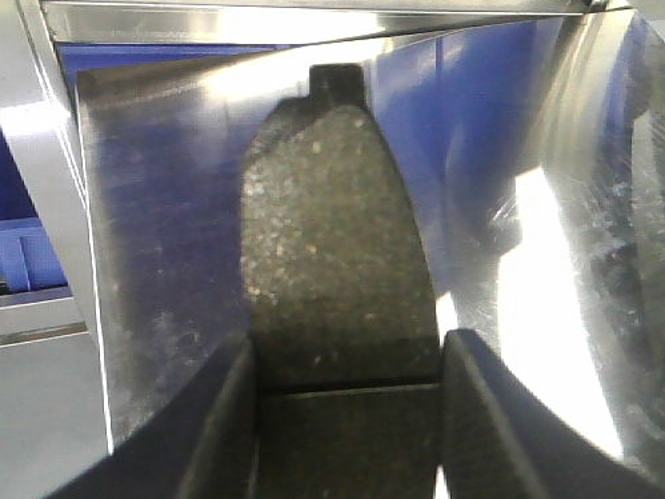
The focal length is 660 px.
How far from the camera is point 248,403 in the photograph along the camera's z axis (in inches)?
4.19

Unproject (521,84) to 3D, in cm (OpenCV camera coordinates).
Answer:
(18.7, -16.3, 64.0)

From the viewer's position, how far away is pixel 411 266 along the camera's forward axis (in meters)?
0.112

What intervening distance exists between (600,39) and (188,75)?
43.8cm

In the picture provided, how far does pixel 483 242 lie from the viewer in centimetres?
51.7

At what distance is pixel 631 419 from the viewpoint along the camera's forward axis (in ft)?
1.452

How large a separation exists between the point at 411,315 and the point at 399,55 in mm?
577

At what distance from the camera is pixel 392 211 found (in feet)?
0.369

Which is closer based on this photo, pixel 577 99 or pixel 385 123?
pixel 385 123

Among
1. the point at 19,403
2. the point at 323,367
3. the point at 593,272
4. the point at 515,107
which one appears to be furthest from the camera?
the point at 19,403

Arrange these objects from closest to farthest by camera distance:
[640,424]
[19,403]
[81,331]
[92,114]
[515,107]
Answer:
1. [640,424]
2. [92,114]
3. [515,107]
4. [81,331]
5. [19,403]

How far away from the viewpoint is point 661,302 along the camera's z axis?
0.498 m

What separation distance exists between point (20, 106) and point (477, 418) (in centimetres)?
59.6

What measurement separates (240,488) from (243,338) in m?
0.023

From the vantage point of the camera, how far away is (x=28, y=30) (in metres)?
0.535

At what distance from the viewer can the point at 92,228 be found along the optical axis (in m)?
0.490

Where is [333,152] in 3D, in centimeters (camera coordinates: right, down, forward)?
(0.0, -1.7, 11.3)

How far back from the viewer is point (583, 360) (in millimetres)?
464

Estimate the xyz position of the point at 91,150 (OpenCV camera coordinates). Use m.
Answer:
(-0.194, -0.080, 0.534)

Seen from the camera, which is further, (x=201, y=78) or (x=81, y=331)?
(x=81, y=331)

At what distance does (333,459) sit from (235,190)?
42.4 cm

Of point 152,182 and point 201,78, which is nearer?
point 152,182

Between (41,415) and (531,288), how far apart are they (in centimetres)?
100.1
